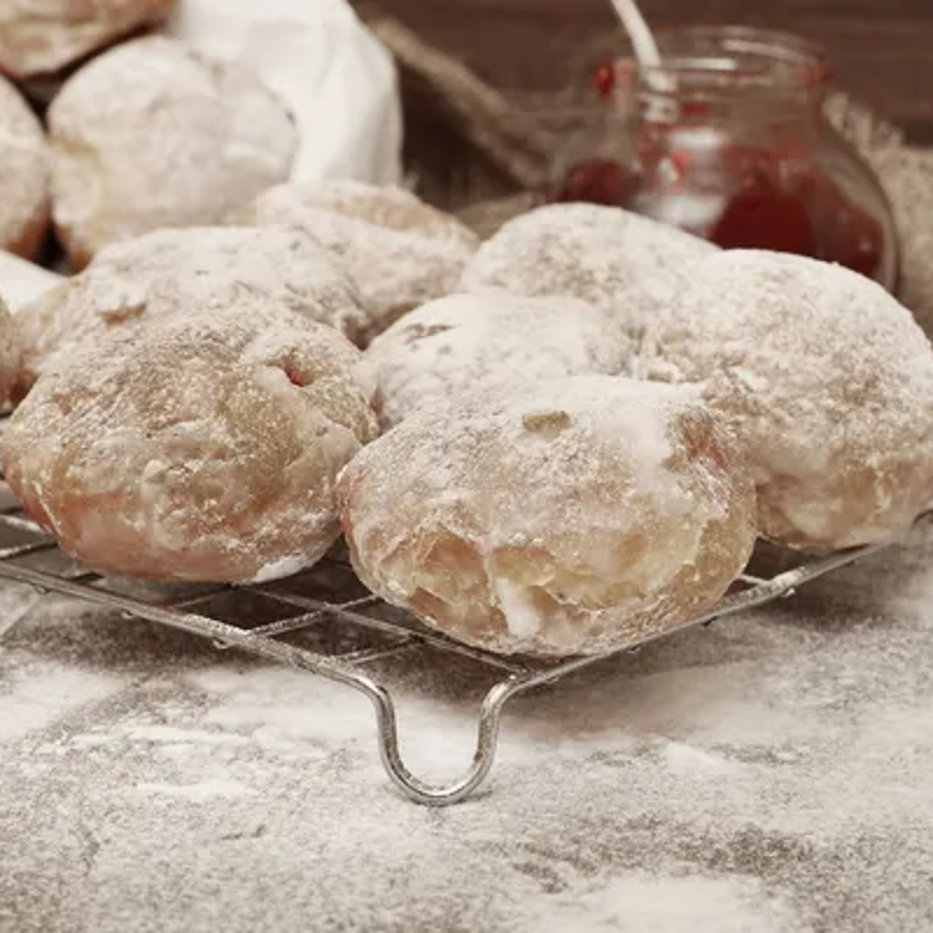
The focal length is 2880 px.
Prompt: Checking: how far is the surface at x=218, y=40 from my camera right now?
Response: It's 0.930 m away.

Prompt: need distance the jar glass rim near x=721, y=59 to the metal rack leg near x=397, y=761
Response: Roughly 0.332 m.

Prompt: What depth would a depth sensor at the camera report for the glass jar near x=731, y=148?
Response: I'd say 0.804 m.

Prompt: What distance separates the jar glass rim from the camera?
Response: Roughly 0.836 m.

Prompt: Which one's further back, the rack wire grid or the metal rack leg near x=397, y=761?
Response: The rack wire grid sits farther back.

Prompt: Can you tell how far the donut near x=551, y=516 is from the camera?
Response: About 0.576 m.

